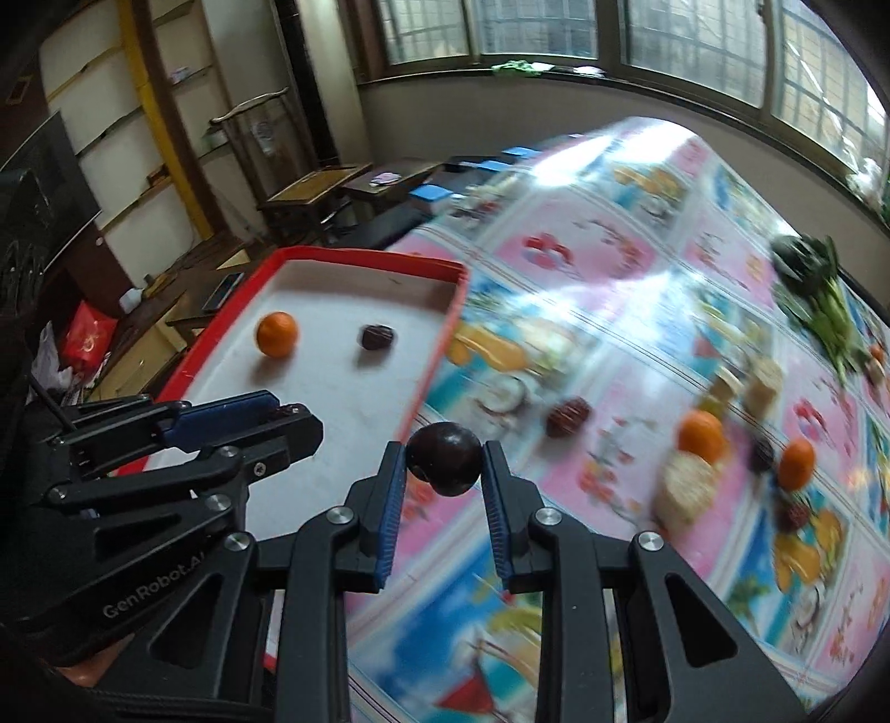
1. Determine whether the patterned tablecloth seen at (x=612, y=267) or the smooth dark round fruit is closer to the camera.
the smooth dark round fruit
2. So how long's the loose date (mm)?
31 mm
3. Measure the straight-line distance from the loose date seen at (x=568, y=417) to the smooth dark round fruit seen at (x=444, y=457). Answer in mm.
104 mm
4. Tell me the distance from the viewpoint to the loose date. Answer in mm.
186 mm
